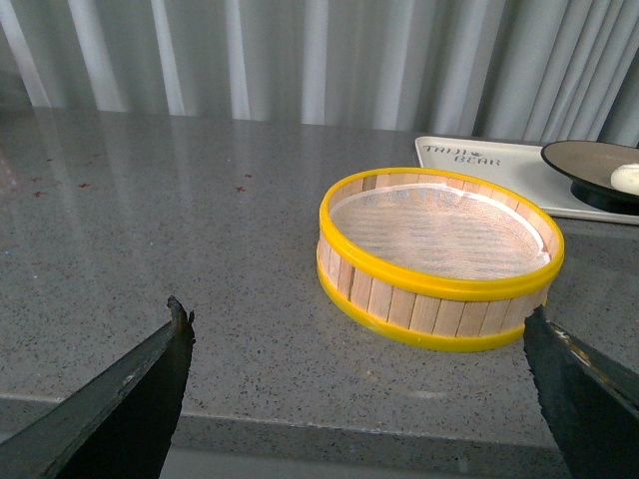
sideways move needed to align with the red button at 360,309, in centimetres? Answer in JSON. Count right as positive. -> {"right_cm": null}
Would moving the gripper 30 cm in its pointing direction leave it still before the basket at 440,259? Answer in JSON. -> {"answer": false}
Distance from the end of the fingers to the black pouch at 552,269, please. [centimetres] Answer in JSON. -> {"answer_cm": null}
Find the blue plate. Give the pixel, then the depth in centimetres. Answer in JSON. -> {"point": null, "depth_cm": null}
